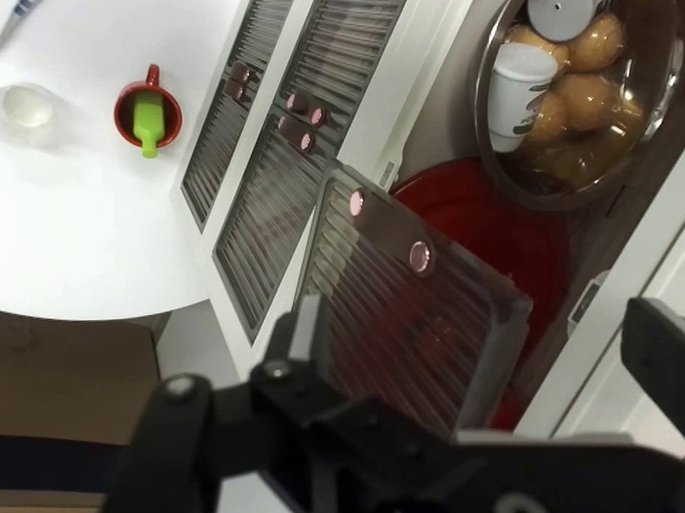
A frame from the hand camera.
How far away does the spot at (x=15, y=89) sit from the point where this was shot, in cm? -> 78.8 cm
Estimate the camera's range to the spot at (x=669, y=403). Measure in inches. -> 5.2 in
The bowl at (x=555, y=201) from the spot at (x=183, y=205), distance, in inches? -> 23.9 in
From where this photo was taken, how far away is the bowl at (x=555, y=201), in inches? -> 17.0 in
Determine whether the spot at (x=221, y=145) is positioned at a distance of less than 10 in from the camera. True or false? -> False
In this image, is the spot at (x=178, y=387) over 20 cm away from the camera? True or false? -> False
